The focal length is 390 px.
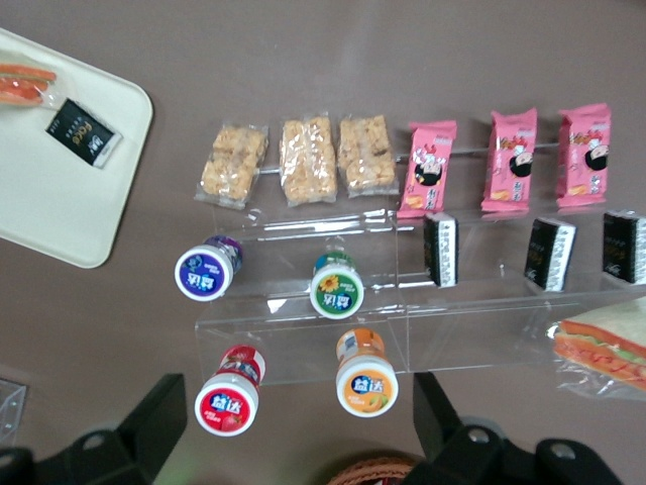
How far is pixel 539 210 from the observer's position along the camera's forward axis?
1.770ft

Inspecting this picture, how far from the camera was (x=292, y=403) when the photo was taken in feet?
1.972

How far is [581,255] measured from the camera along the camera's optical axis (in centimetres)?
54.3

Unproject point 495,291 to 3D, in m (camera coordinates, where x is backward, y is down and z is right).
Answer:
(-0.569, 0.071, 0.246)

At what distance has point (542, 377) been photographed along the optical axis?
0.597 meters

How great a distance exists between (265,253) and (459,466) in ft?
1.602

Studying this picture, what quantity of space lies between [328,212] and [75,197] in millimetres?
356

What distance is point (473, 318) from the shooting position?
1.845 ft

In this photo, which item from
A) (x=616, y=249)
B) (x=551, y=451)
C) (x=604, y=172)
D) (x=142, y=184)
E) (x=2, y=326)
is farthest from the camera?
(x=2, y=326)

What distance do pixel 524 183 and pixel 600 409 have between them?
1.333ft

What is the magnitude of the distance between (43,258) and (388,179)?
501 mm

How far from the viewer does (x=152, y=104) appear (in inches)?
20.54

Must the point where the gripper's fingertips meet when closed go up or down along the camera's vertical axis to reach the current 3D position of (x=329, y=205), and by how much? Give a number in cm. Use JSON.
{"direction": "up", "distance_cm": 10.6}

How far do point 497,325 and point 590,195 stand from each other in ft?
0.698

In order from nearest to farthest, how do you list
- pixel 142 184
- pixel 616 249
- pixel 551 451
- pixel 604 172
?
1. pixel 551 451
2. pixel 616 249
3. pixel 604 172
4. pixel 142 184

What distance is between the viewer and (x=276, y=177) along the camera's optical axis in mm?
538

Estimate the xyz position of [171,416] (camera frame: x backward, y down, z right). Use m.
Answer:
(-0.126, 0.057, -0.051)

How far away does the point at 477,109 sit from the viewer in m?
0.526

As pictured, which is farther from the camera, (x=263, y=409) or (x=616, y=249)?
(x=263, y=409)

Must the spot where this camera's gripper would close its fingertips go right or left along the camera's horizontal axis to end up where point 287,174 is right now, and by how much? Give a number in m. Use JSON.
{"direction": "left", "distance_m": 0.042}

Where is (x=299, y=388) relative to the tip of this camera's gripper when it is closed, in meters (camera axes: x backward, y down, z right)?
(-0.442, 0.170, -0.034)

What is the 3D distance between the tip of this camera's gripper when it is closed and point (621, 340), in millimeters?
354

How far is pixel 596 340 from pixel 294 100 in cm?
44.6

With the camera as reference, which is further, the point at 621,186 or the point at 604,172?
the point at 621,186

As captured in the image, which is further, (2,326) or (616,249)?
(2,326)

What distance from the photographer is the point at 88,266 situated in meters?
0.557

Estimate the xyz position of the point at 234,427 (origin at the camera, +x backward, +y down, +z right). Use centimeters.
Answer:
(-35.2, 16.8, -8.4)
